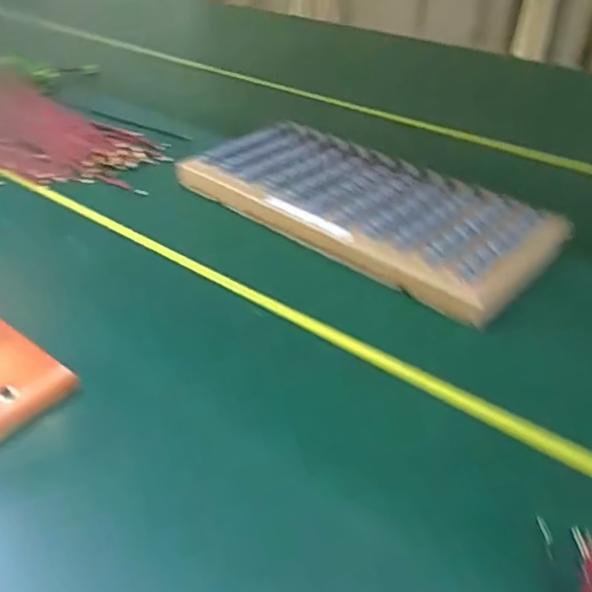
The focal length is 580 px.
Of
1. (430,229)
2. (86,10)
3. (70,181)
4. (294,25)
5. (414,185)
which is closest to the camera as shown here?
(430,229)

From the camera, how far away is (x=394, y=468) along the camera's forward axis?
34.7 cm

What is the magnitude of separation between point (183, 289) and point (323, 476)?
0.208 metres

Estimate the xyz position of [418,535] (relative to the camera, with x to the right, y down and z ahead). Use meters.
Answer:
(0.066, 0.129, 0.313)

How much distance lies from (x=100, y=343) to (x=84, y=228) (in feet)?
0.567

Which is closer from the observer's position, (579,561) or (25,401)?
(579,561)

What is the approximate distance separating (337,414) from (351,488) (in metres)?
0.053

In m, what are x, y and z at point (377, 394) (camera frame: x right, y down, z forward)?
(0.055, 0.067, 0.393)

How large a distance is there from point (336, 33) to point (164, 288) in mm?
947

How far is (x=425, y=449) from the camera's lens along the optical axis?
35.4 centimetres

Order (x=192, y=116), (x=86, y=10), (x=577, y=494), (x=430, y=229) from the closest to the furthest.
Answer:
(x=577, y=494) < (x=430, y=229) < (x=192, y=116) < (x=86, y=10)

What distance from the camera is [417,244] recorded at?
19.66 inches

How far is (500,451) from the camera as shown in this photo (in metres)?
0.353

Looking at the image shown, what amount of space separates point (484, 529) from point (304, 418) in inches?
5.07

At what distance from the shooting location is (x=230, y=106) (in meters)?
1.047

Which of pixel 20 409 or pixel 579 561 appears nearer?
pixel 579 561

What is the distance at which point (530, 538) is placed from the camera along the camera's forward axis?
30.4 cm

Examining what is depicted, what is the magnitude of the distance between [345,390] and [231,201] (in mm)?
277

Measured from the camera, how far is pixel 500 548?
29.9 cm

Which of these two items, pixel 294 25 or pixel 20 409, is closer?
pixel 20 409

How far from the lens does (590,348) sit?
494mm

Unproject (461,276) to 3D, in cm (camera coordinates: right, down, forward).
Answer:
(13.2, -1.5, 46.3)

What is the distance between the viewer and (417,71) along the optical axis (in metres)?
1.153
